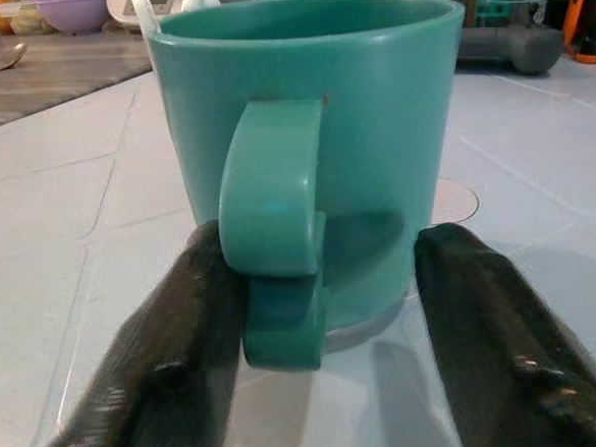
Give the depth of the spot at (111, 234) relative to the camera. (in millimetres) 198
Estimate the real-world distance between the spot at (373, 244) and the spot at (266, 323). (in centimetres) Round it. 4
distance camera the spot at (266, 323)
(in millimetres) 86
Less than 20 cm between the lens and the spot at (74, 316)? Yes
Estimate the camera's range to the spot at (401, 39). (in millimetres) 80
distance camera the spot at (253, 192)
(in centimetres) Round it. 7
